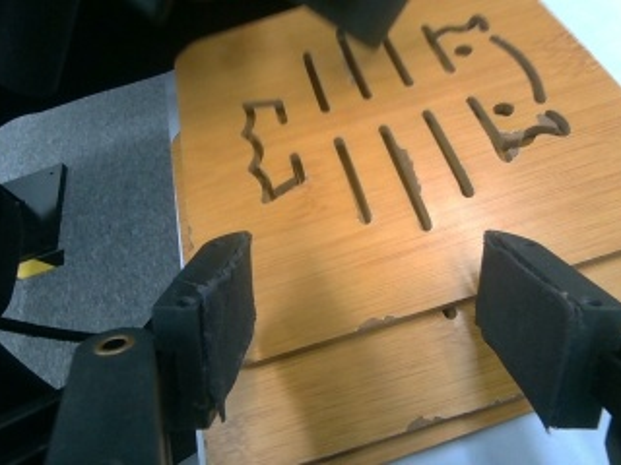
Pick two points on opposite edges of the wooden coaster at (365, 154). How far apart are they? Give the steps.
Physical size ≈ 14.6 cm
Opposite edges: (184, 215), (614, 83)
Size in the image = √((614 − 184)² + (215 − 83)²) = 450 px
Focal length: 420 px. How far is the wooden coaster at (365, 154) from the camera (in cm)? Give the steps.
Depth = focal length × physical size ÷ size in the image = 420 × 14.6 ÷ 450 = 13.6 cm
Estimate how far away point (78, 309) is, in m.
0.922
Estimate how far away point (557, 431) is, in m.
0.086
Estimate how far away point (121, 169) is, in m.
1.145
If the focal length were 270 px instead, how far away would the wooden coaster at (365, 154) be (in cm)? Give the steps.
Depth = focal length × physical size ÷ size in the image = 270 × 14.6 ÷ 450 = 8.8 cm
